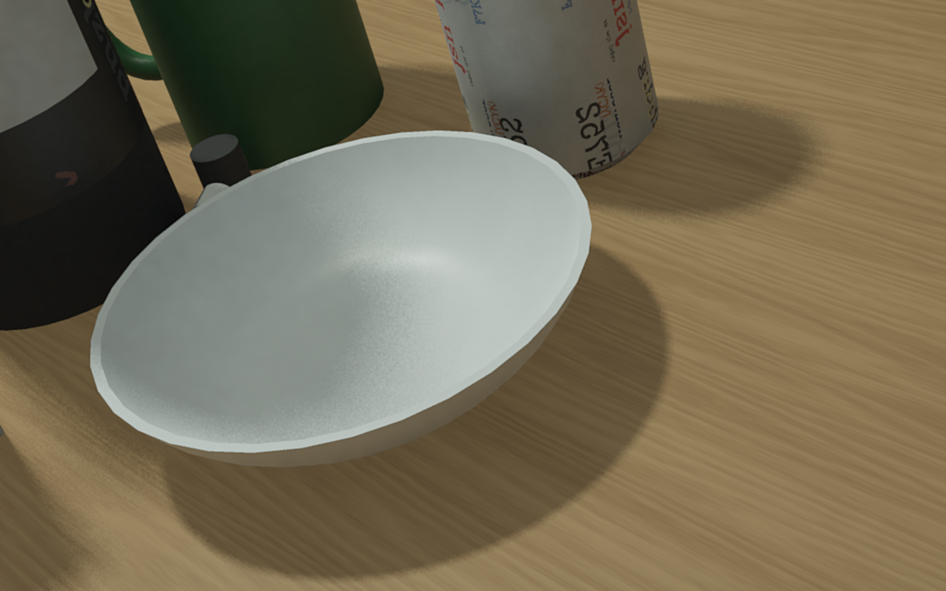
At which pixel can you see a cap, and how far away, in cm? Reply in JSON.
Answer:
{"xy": [219, 161], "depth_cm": 52.1}

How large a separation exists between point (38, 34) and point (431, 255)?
137 mm

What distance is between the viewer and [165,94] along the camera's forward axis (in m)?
0.618

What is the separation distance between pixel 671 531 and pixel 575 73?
16.4cm

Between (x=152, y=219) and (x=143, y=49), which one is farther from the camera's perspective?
(x=143, y=49)

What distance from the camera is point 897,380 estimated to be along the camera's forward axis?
374 millimetres

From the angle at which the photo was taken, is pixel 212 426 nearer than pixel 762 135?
Yes

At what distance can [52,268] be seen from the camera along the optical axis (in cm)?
48.4

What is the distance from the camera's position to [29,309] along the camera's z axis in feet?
1.613

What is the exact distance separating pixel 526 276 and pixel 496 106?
68 mm

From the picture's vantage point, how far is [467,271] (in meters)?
0.450

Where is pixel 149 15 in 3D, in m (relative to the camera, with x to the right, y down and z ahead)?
(-0.113, -0.098, 0.519)

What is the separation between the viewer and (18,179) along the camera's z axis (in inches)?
18.31

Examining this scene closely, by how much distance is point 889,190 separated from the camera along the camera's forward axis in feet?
1.439

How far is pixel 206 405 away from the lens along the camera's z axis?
0.422 metres

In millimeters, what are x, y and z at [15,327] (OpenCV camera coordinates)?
(-153, 11, 497)

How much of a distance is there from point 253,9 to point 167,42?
36 millimetres

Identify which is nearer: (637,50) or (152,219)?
(637,50)
